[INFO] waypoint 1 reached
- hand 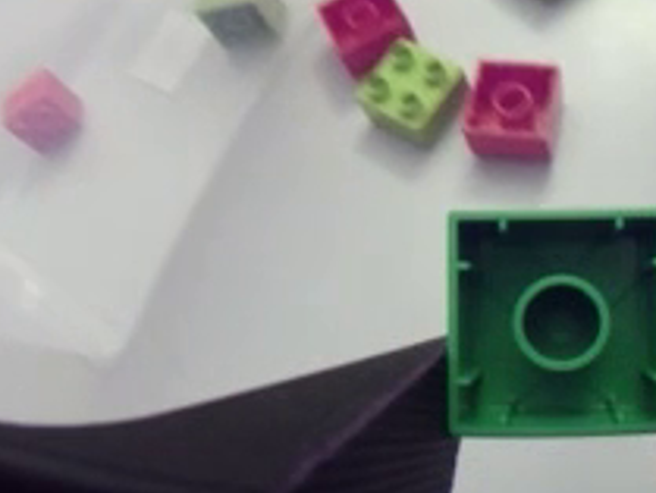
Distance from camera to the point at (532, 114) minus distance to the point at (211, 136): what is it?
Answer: -5.4 cm
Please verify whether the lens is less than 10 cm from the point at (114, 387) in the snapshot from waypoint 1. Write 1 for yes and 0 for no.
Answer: 0
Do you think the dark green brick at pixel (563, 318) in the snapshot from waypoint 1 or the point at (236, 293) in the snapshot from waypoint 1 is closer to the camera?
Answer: The dark green brick at pixel (563, 318) in the snapshot from waypoint 1
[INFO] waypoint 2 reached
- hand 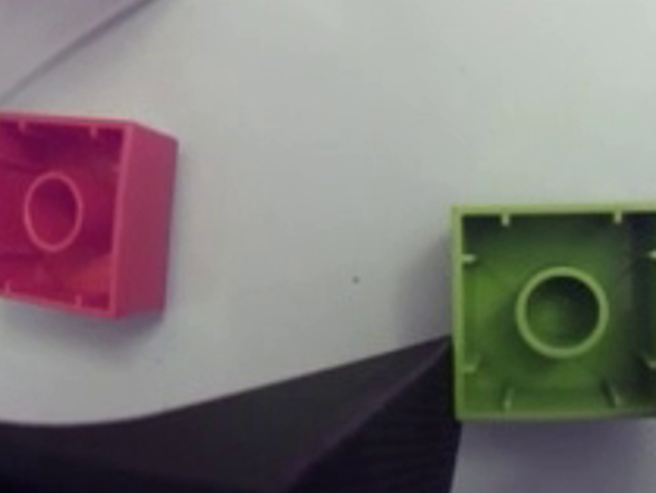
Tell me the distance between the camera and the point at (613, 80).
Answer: 11.6 cm
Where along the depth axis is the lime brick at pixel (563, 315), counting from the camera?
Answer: 9.8 cm
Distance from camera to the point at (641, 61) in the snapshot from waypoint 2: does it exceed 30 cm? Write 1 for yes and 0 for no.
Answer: 0
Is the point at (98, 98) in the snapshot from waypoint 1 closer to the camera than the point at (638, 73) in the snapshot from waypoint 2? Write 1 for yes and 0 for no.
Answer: 0
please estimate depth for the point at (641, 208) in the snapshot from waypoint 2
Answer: 9.1 cm
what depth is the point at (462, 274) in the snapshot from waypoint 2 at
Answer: 10.1 cm
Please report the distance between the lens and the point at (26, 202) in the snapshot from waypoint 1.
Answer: 22.1 cm
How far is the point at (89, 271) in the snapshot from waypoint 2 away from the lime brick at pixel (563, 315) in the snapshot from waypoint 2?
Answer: 7.9 cm
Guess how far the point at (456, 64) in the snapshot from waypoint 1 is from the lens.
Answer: 28.7 cm
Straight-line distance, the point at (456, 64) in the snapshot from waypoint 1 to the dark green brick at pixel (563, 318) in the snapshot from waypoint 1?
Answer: 20.7 cm
